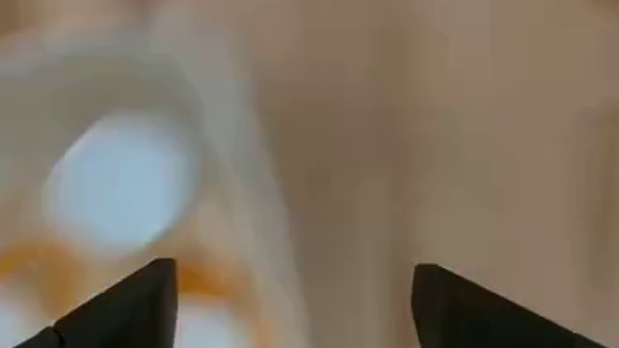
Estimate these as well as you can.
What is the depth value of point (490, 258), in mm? 258
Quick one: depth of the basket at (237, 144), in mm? 226
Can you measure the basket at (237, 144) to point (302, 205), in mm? 39
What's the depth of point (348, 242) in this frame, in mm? 243
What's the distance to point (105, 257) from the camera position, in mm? 220
